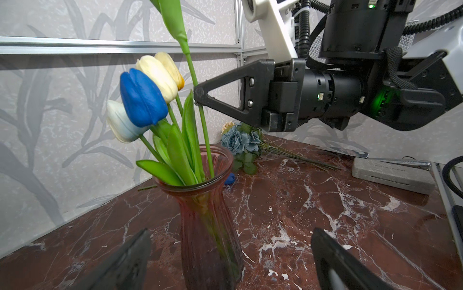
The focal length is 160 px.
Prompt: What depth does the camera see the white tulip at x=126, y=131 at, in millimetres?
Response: 168

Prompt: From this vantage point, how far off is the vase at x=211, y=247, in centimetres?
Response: 22.1

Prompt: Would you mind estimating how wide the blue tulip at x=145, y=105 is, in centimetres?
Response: 2.8

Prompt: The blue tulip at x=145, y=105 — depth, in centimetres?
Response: 12.5

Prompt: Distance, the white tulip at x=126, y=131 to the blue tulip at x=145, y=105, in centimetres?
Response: 6.3

